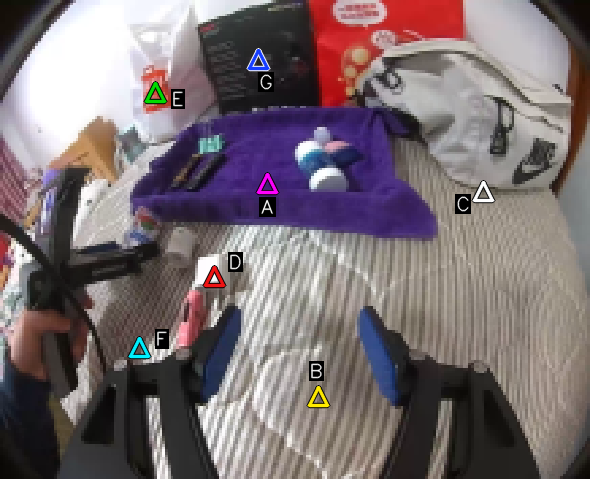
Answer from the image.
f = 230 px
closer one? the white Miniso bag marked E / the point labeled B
The point labeled B.

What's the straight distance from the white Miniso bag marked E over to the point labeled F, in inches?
17.1 inches.

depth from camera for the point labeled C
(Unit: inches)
8.6 inches.

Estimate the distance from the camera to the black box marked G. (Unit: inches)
11.1 inches.

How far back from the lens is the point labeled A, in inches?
10.0 inches.

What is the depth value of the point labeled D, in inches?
6.8 inches.

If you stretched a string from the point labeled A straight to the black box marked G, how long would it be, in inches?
10.0 inches.

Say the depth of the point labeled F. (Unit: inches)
6.5 inches.

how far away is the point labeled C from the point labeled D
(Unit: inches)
12.9 inches.

